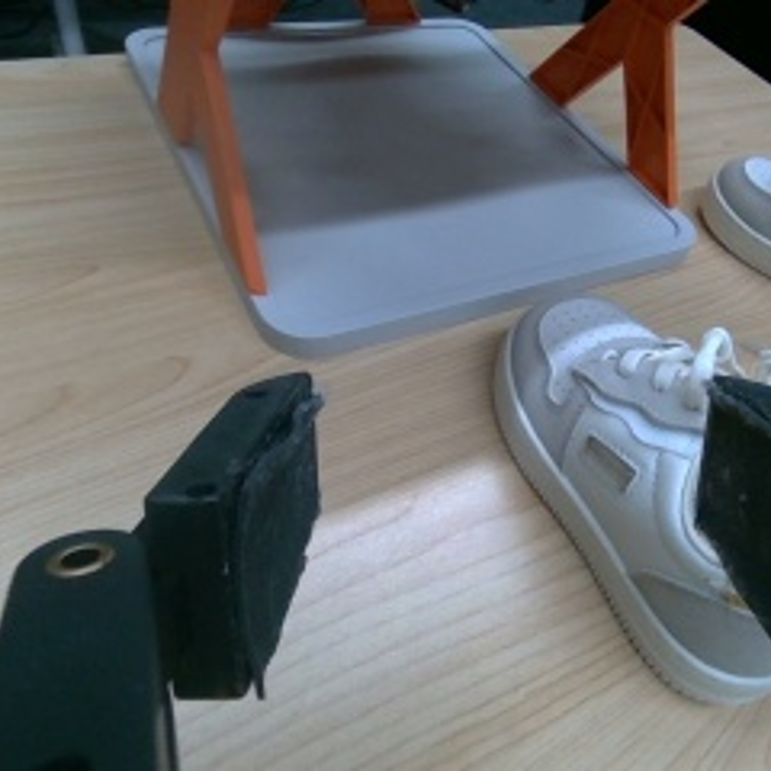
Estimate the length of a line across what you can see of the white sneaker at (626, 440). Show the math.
Actual size ≈ 14.2 cm
Edge pixels: (603, 300), (667, 681)
Size in the image = √((667 - 603)² + (681 - 300)²) = 386 px
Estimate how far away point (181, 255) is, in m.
0.31
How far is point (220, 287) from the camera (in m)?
0.30
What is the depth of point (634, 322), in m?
0.28
